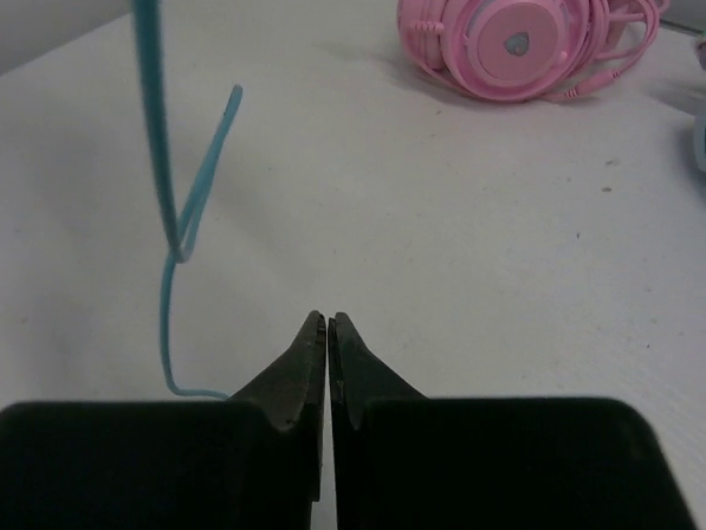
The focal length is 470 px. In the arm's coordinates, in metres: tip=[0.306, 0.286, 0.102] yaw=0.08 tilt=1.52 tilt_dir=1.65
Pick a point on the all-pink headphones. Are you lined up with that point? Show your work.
All-pink headphones: at (512, 30)
Where the gripper would land if lowered straight down: (359, 435)
Offset right in the image ~ 0.125 m
Offset up in the image ~ 0.240 m
Image right, in the arm's axes = (cos(yaw), sin(yaw)) = (cos(0.08), sin(0.08)) = (0.997, 0.080)
Image up, in the arm's axes = (-sin(yaw), cos(yaw)) = (-0.080, 0.997)
Move = offset right * image right + offset up * image up = 0.125 * (0.997, 0.080) + 0.240 * (-0.080, 0.997) = (0.105, 0.249) m
New position = tip + move = (0.306, 0.286) + (0.105, 0.249) = (0.411, 0.535) m
Length of the move = sqrt(0.105**2 + 0.249**2) = 0.270 m
Lined up (within 0.02 m)? 0.270 >= 0.02, so no
